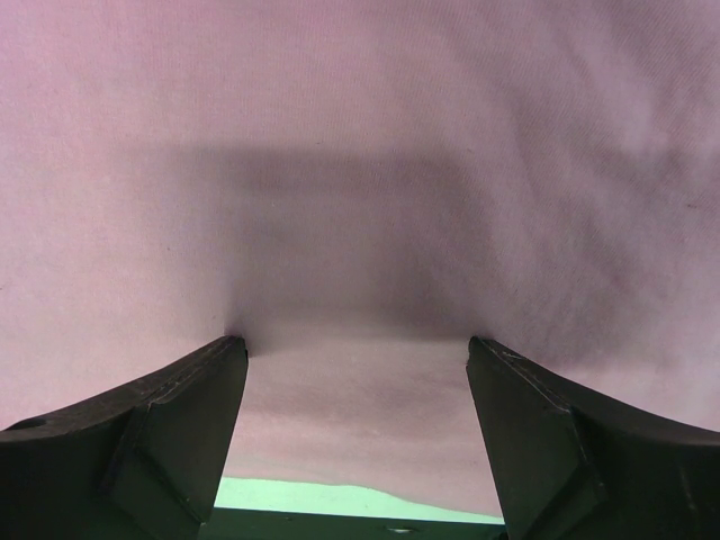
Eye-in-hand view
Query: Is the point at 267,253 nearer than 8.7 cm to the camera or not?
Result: No
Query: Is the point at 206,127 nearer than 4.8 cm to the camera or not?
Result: No
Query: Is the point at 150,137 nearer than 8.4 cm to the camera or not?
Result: No
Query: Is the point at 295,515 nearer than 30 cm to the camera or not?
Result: Yes
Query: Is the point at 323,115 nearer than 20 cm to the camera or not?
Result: Yes
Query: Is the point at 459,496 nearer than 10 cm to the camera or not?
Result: No
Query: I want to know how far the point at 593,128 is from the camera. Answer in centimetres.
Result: 10
